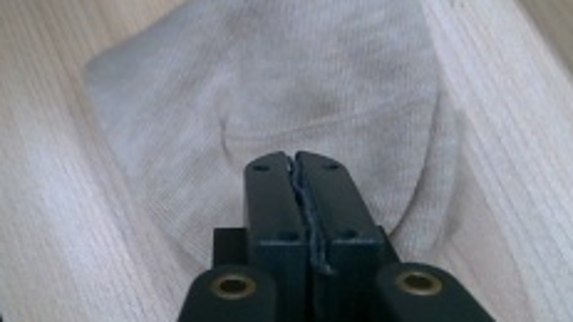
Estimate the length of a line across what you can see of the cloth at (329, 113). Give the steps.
Real size: about 9.0 cm
Edge pixels: (152, 213), (435, 54)
Size in pixels = sqrt((435 - 152)^2 + (213 - 54)^2) = 325 px
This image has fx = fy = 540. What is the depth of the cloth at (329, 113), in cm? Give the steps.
Distance from the camera = focal length * real size / size in pixels = 540 * 9.0 / 325 = 15.0 cm
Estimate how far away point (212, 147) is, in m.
0.15
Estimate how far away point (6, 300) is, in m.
0.15
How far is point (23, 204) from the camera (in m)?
0.15
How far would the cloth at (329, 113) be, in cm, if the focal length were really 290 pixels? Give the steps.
Distance from the camera = focal length * real size / size in pixels = 290 * 9.0 / 325 = 8.0 cm
